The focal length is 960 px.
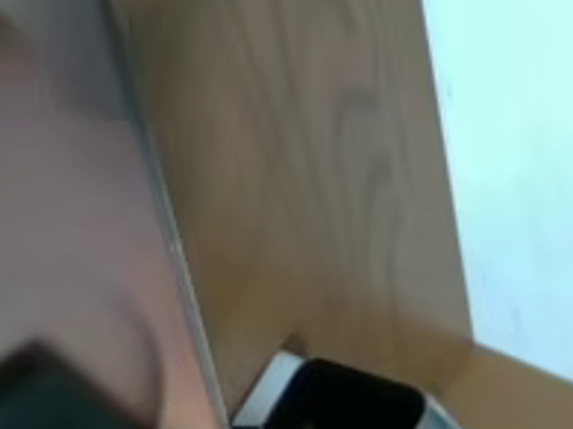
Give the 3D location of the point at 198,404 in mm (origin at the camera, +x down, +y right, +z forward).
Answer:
(38, -18, 190)

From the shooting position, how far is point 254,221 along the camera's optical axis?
1.802ft

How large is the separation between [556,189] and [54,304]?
0.634 m

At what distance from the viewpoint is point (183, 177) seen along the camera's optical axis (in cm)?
46.8

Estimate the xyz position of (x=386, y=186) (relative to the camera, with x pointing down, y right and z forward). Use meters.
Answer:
(-0.018, 0.064, 0.702)

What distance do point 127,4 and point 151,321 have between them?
9.04 inches

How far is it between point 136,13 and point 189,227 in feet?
0.438

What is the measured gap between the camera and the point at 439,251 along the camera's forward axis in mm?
869

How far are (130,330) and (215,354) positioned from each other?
40.1cm

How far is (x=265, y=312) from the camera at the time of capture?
2.014 ft

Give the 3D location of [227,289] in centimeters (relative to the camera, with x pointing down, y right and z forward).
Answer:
(4.3, -3.5, 55.5)

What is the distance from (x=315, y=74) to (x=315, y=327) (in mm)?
215

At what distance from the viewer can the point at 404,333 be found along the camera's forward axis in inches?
34.76

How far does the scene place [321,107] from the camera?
1.862ft

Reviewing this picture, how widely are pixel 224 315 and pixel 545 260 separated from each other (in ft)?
1.257

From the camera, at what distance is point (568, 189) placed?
74.7 cm

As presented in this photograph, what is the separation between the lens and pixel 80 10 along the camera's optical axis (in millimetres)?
160

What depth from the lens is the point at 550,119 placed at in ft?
2.236
